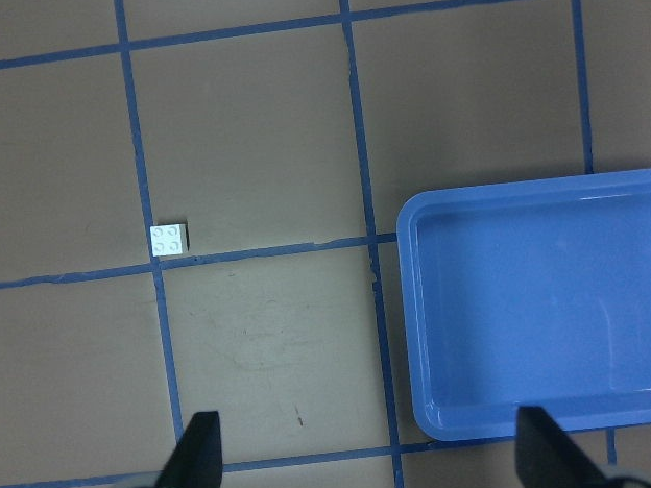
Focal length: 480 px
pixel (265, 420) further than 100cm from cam no
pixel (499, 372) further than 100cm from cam no
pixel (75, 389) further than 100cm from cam no
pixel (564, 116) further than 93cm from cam no
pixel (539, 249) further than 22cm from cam yes
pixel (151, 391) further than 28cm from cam yes
